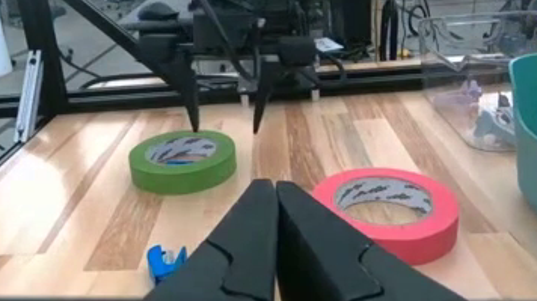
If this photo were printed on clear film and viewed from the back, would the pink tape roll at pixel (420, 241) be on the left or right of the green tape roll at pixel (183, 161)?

left

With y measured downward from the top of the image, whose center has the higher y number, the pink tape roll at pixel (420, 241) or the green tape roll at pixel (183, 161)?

the pink tape roll

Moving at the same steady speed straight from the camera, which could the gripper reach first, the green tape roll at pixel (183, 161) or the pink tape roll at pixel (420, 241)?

the pink tape roll

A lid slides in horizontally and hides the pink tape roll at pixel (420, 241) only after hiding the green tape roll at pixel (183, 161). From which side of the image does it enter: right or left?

left

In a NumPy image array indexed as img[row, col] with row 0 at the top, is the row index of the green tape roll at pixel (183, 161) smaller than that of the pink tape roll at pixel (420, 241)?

yes

